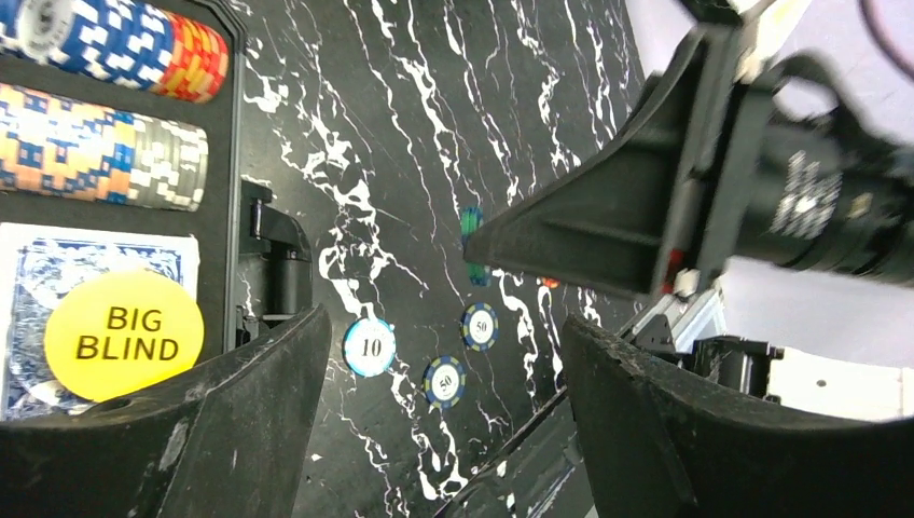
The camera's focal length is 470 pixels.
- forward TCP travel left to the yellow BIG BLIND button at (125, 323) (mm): 12
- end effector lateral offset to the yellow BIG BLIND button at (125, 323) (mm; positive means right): -119
